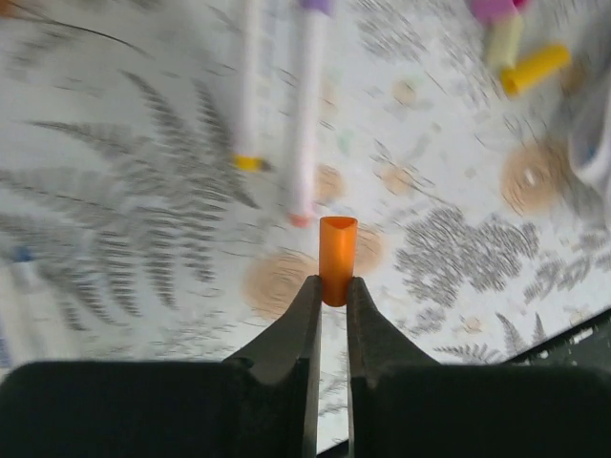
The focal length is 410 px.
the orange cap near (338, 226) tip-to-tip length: 1.2 inches.
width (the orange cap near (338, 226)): 0.5 inches.
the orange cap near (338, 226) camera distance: 5.4 inches.
